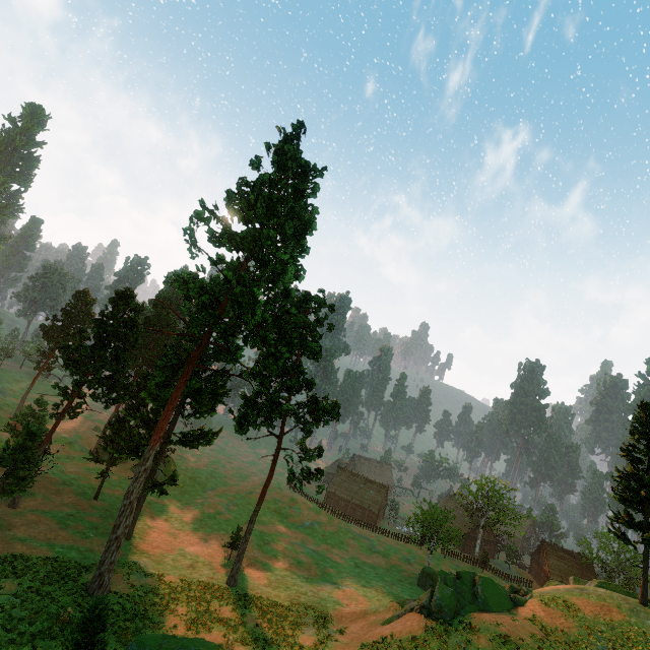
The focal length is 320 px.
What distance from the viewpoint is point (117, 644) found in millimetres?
19344

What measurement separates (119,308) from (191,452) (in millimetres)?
48559

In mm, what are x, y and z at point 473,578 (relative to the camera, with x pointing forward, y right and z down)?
(27188, 12447, 21198)

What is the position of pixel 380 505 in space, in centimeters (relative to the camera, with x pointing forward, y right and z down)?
(7012, 1194, 3890)

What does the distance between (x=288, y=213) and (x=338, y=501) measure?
6616 centimetres

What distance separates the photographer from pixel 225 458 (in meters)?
78.1

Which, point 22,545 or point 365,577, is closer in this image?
point 22,545

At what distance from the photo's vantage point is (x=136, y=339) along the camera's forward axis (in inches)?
1524

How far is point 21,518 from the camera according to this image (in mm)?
30812

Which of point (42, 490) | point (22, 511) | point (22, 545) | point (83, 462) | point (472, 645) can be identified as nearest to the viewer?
point (472, 645)

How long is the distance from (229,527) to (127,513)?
81.4 feet

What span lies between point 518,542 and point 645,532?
66921 mm

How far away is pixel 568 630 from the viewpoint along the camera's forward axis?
23.7 meters

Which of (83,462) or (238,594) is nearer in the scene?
(238,594)

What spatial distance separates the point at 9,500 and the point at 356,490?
5966 centimetres

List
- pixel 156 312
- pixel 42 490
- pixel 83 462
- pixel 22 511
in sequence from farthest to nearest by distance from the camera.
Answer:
pixel 156 312, pixel 83 462, pixel 42 490, pixel 22 511

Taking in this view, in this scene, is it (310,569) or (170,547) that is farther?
(310,569)

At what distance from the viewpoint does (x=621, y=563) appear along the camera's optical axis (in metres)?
63.2

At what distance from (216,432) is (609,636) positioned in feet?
126

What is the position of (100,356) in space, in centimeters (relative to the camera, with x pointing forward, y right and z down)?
(3547, -2455, 349)

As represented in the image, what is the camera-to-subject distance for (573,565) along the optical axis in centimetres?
6138

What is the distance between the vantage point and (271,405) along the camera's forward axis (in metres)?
31.2

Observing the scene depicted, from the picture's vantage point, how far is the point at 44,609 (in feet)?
66.6
